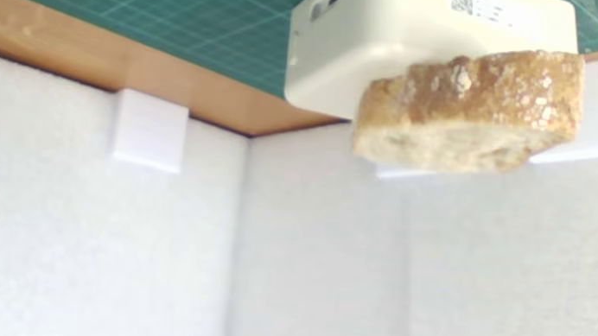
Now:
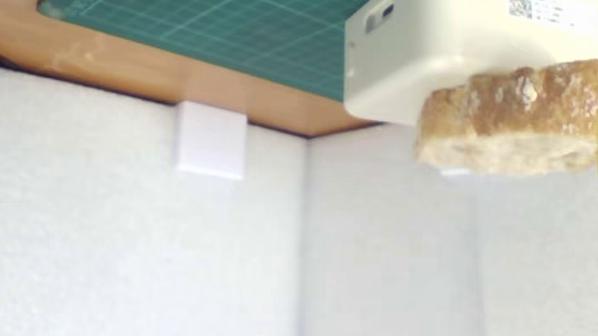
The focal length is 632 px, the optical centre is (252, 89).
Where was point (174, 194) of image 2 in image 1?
[106, 183]
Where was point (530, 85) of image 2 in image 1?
[465, 74]
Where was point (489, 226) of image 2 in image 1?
[419, 229]
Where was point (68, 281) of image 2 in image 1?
out of view
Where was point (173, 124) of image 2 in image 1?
[111, 112]
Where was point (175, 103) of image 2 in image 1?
[116, 90]
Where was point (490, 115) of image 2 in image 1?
[425, 103]
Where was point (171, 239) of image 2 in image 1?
[100, 229]
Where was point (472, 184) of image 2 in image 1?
[406, 187]
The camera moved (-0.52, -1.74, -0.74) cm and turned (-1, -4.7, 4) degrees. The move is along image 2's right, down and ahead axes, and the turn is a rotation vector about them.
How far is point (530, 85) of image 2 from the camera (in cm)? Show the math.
In image 1: (465, 74)
Lens distortion: small
Corrected for the turn = (465, 74) rotated by (1, 4.7, -4) degrees = (523, 45)
Parallax in y = 45 − 85 = -40 px
Pixels from centre = 45 − 89 = -44 px
Depth = (focal length × move down − pixels from centre × move ahead) / parallax = (632 × (-1.74) − (-44) × (-0.74)) / (-40) = (-1099.68 − 32.56) / (-40) = -1132.24 / (-40) = 28.3 cm
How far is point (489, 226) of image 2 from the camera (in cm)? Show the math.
In image 1: (419, 229)
Lens distortion: small
Corrected for the turn = (419, 229) rotated by (1, 4.7, -4) degrees = (484, 207)
Parallax in y = 207 − 226 = -19 px
Pixels from centre = 207 − 89 = 118 px
Depth = (focal length × move down − pixels from centre × move ahead) / parallax = (632 × (-1.74) − 118 × (-0.74)) / (-19) = (-1099.68 − (-87.32)) / (-19) = -1012.36 / (-19) = 53.3 cm
